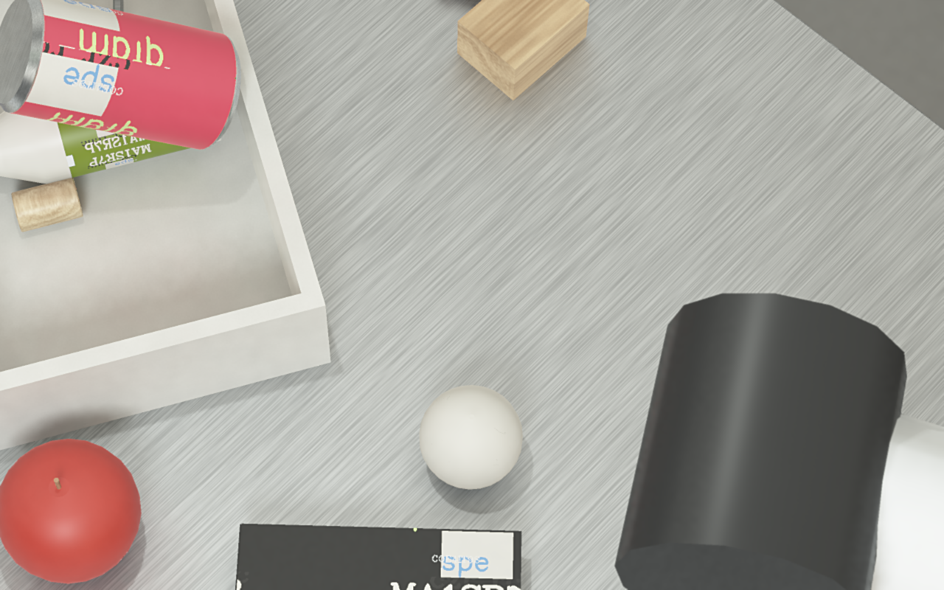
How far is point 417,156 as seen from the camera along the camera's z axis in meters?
1.38

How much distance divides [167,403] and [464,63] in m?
0.28

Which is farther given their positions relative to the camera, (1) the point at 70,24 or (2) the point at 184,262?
(2) the point at 184,262

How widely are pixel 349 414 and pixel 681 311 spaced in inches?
19.56

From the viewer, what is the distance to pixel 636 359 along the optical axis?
1328 millimetres

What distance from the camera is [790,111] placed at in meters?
1.40

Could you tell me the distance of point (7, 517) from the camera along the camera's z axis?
1.22 metres

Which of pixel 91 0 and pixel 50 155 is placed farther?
pixel 91 0

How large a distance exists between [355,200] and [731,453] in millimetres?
610

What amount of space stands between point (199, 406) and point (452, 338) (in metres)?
0.15

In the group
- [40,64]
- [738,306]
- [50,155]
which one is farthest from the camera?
[50,155]

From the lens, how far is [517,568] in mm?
1242

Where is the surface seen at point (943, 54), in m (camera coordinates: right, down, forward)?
(0.465, -0.237, 2.299)

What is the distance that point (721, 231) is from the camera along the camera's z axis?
1.36 metres

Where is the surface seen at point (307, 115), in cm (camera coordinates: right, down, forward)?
(-9.8, -10.7, 139.4)

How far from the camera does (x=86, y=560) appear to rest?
1.22m

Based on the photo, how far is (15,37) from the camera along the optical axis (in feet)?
4.09
